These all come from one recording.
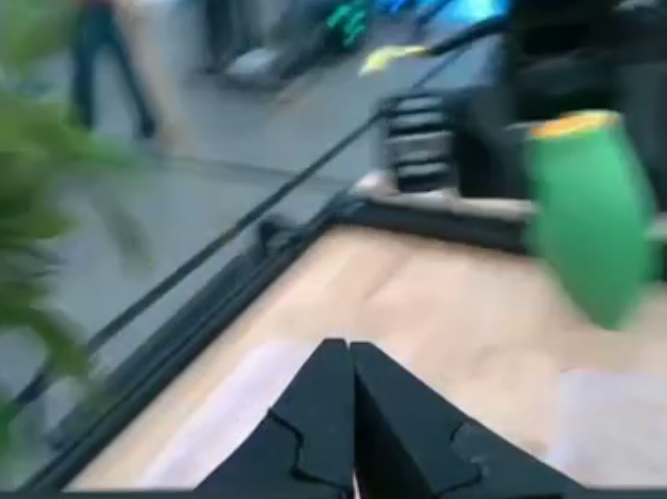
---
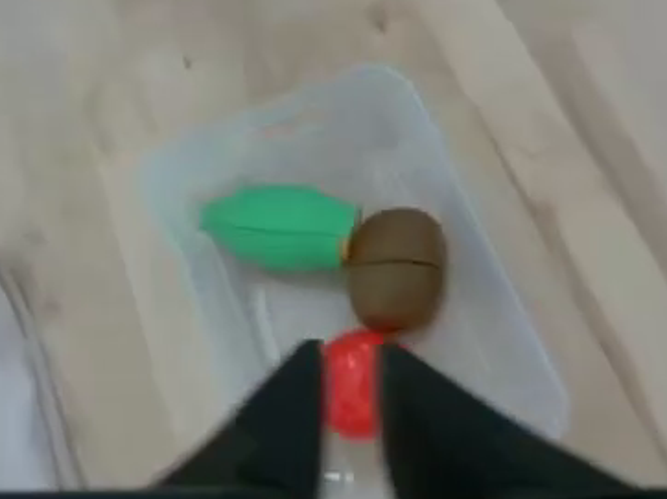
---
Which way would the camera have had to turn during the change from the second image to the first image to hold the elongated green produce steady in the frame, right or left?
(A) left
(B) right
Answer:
B
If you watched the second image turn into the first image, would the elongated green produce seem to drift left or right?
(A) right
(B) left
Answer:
A
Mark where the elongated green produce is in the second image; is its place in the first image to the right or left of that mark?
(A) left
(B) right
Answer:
B
